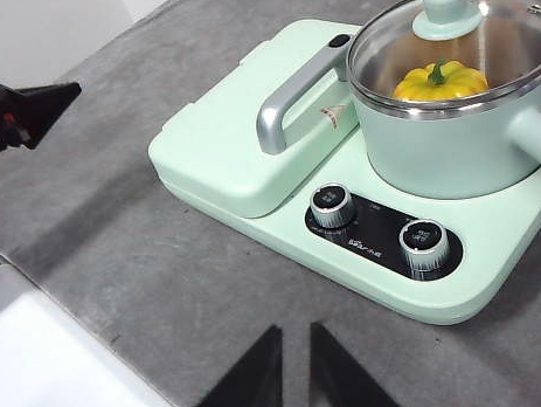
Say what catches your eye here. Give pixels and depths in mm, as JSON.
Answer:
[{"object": "pumpkin", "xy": [442, 82], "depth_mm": 422}]

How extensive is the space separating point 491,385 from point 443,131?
0.176 meters

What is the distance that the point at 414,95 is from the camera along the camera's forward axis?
0.422 meters

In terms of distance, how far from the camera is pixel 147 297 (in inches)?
19.99

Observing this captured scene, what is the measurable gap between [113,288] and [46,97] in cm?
19.2

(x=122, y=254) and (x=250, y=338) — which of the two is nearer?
(x=250, y=338)

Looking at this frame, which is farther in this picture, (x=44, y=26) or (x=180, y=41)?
(x=44, y=26)

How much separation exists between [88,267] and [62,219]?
10.3 cm

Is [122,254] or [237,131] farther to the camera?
[122,254]

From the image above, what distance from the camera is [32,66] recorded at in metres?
1.501

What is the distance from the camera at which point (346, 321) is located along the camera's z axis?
1.379ft

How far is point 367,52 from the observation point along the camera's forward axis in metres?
0.430

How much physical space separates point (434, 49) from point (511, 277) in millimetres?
197

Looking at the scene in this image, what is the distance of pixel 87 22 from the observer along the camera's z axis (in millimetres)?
1555

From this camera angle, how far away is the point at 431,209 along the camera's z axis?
404mm

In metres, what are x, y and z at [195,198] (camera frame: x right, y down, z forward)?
(-0.071, -0.005, 0.502)

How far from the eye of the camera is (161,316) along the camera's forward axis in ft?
1.594

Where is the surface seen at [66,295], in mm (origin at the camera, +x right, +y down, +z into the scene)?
(-207, 93, 545)
